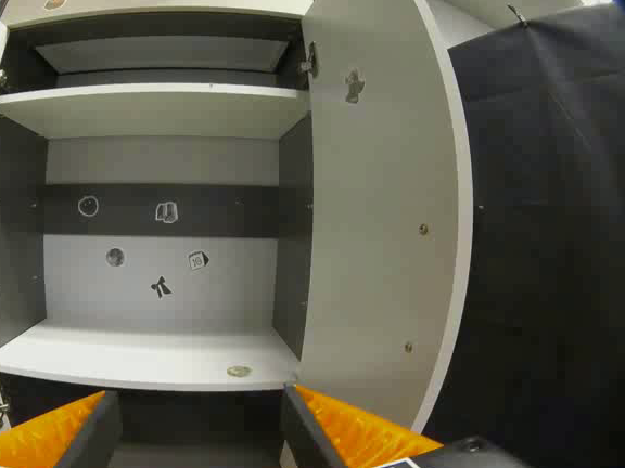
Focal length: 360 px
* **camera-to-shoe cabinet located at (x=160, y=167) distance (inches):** 25.3
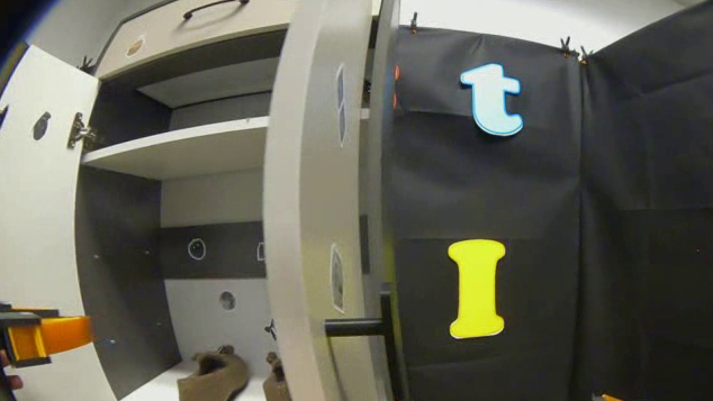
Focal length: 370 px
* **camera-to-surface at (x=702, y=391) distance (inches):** 15.5
